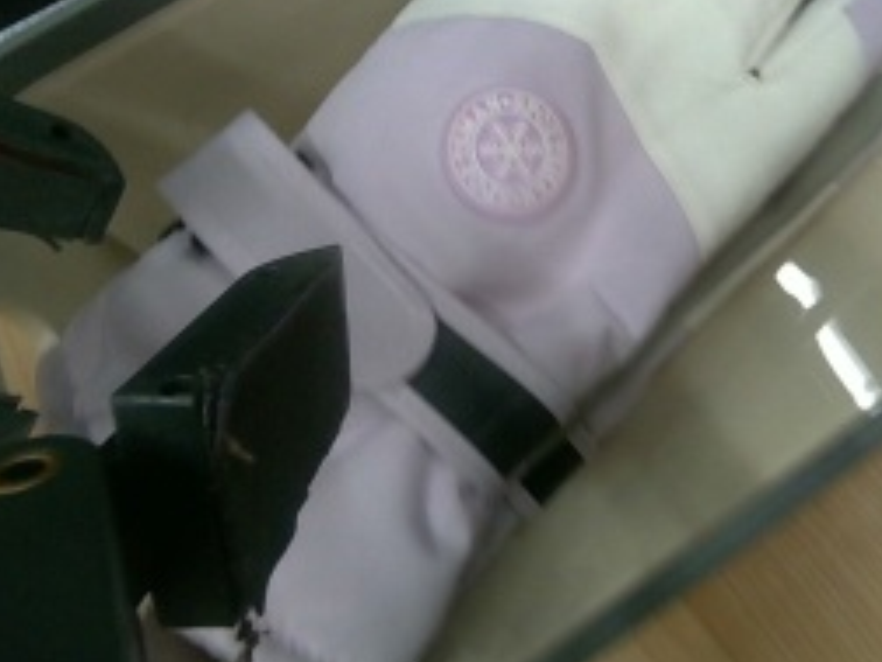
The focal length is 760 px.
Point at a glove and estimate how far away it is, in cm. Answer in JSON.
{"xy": [624, 61], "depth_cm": 17.8}
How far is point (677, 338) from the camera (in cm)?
21.0
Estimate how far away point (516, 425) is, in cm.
15.2
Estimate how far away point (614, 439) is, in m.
0.211
